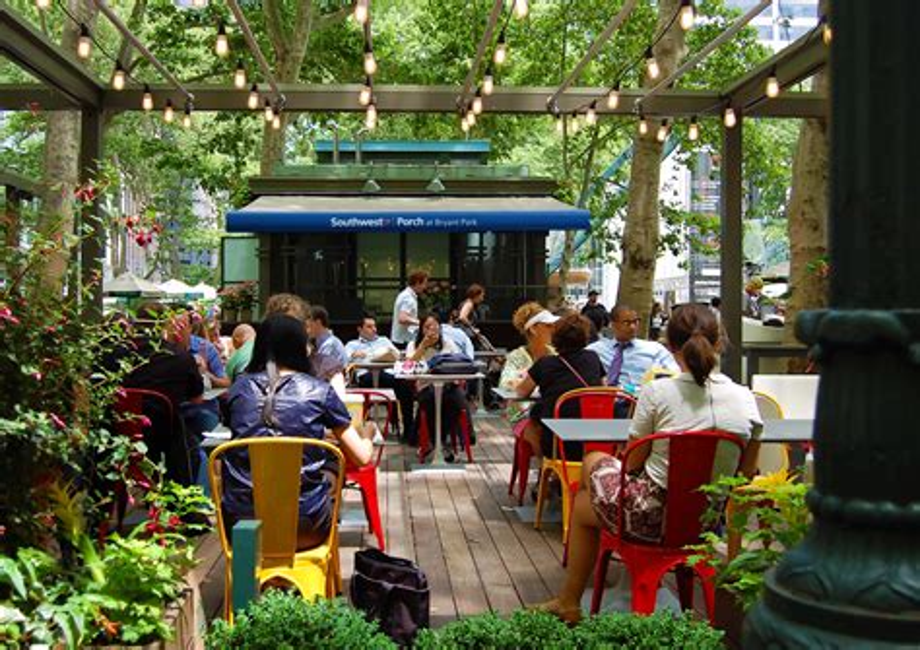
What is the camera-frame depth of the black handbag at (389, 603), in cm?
421.5
